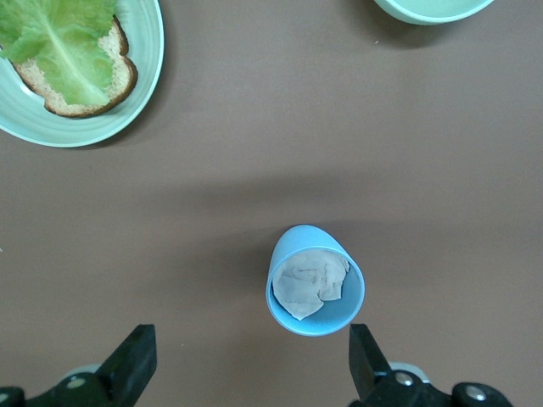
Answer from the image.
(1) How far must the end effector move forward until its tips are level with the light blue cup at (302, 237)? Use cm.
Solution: Close to 13.4 cm.
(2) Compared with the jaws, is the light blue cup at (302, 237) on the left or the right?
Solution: It's right for the light blue cup at (302, 237).
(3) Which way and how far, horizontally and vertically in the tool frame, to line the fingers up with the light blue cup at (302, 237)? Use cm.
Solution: It's 3.5 cm right and 2.3 cm up.
